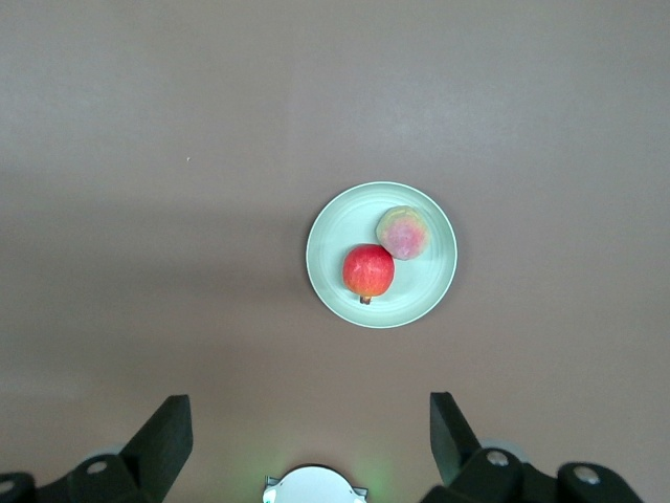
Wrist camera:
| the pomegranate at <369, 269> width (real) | 2.9 inches. |
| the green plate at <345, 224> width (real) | 9.0 inches. |
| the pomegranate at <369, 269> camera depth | 22.4 inches. |
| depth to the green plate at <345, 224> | 24.5 inches. |
